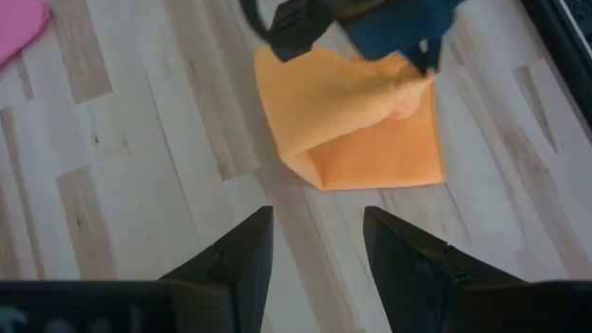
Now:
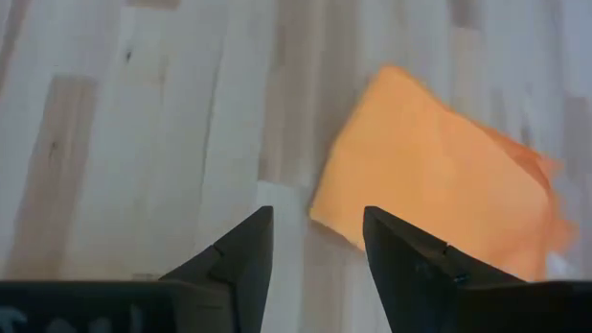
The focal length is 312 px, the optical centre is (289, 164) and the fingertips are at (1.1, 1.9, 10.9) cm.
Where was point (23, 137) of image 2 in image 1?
[57, 226]
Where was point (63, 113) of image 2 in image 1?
[74, 199]
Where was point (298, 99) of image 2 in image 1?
[224, 108]
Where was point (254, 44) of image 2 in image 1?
[175, 86]
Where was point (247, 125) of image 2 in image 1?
[198, 146]
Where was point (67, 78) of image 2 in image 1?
[65, 175]
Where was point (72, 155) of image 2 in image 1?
[93, 223]
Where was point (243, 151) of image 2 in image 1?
[204, 166]
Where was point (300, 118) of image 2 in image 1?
[232, 121]
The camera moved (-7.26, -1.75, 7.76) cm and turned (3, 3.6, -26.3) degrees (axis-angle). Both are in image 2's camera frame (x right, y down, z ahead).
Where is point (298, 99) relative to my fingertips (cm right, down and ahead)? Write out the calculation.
Match in image 1: (224, 108)
Lens distortion: small
With the camera's turn undone = (224, 108) rotated by (-3, -3.6, 26.3) degrees = (233, 96)
Shift in x = 233 - 298 = -65 px
Pixels from centre = 233 - 289 = -56 px
Depth = (focal length * move right - pixels from centre * move ahead) / shift = (312 * (-7.26) - (-56) * 7.76) / (-65) = (-2265.12 - (-434.56)) / (-65) = -1830.56 / (-65) = 28.2 cm
Right of the camera = (x - centre x) * depth / focal length = (298 - 289) * 28.2 / 312 = 0.8 cm
Down from the camera = (y - centre y) * depth / focal length = (99 - 164) * 28.2 / 312 = -5.9 cm
From the fingertips = (right, down, depth) - fingertips = (0.8, -5.9, 28.2) - (1.1, 1.9, 10.9) = (-0.3, -7.8, 17.3) cm
Between the fingers? no
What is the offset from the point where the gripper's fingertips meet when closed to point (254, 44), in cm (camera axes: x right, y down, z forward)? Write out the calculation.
Match in image 1: (175, 86)
Lens distortion: small
With the camera's turn undone = (175, 86) rotated by (-3, -3.6, 26.3) degrees = (198, 54)
Shift in x = 198 - 254 = -56 px
Pixels from centre = 198 - 289 = -91 px
Depth = (focal length * move right - pixels from centre * move ahead) / shift = (312 * (-7.26) - (-91) * 7.76) / (-56) = (-2265.12 - (-706.16)) / (-56) = -1558.96 / (-56) = 27.8 cm
Right of the camera = (x - centre x) * depth / focal length = (254 - 289) * 27.8 / 312 = -3.1 cm
Down from the camera = (y - centre y) * depth / focal length = (44 - 164) * 27.8 / 312 = -10.7 cm
From the fingertips = (right, down, depth) - fingertips = (-3.1, -10.7, 27.8) - (1.1, 1.9, 10.9) = (-4.2, -12.6, 16.9) cm
Between the fingers? no
